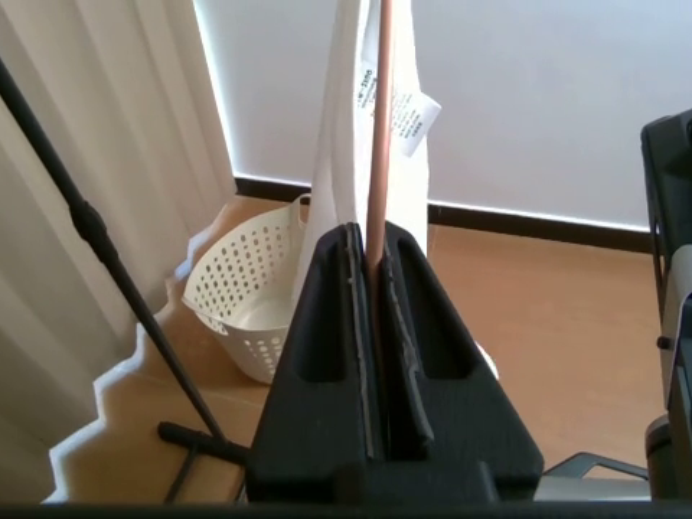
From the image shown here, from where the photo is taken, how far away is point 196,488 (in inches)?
41.92

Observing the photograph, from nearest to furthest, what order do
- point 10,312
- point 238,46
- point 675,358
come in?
point 675,358
point 10,312
point 238,46

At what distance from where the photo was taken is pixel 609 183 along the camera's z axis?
4.131 feet

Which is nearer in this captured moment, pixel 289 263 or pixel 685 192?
pixel 685 192

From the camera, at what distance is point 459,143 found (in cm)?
129.8

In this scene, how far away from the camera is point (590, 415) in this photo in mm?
1054

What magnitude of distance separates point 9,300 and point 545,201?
134.9 centimetres

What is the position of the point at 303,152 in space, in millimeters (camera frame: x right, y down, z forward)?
(-136, -344, 1487)

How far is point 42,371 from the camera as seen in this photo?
1.024m

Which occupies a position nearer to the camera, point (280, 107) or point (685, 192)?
point (685, 192)

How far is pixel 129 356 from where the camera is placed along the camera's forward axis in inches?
51.78

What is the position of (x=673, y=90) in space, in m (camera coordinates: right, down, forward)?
(0.728, -0.377, 1.050)

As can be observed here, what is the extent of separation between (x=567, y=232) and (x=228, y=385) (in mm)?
1068

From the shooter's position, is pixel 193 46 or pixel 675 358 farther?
pixel 193 46

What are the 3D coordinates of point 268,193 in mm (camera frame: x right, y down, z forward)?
(-274, -233, 1645)

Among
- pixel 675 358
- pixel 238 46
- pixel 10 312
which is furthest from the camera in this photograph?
pixel 238 46

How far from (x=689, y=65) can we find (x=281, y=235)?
100.7 centimetres

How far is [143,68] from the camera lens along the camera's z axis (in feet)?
3.500

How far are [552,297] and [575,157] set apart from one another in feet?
1.237

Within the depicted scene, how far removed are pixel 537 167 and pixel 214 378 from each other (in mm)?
1048

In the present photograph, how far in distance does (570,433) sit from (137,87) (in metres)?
1.252

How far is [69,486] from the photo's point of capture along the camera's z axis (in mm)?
1086

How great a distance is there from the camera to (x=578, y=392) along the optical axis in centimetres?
109.4
